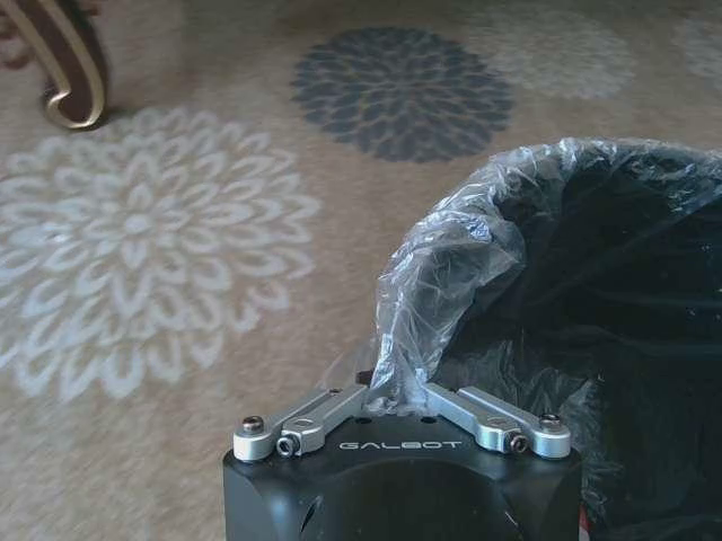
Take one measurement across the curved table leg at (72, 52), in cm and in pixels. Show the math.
Real span ≈ 7.8 cm
Edges: (41, 67), (97, 41)
Span in pixels = √((97 − 41)² + (67 − 41)²) = 62 px
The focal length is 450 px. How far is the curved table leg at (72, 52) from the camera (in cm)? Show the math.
Depth = focal length × real span / span in pixels = 450 × 7.8 / 62 = 56.6 cm
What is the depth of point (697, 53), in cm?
88.8
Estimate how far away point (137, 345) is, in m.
0.47
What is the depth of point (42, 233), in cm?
53.4
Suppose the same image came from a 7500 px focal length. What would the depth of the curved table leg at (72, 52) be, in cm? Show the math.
Depth = focal length × real span / span in pixels = 7500 × 7.8 / 62 = 943.5 cm
